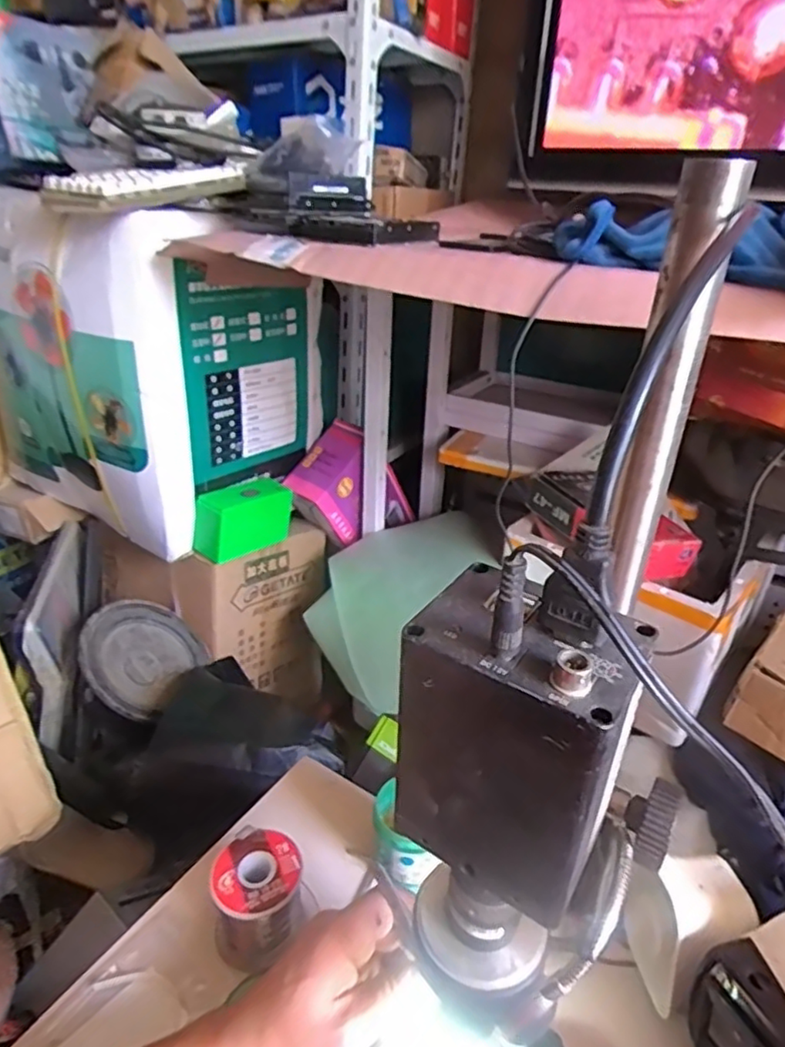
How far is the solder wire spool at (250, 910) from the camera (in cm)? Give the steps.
Edges: (255, 828), (255, 975)
Physical size: about 10.7 cm
Size in pixels = 975 - 828 = 147 px
Focal length: about 620 px
Distance = focal length * physical size / size in pixels = 620 * 10.7 / 147 = 45.1 cm
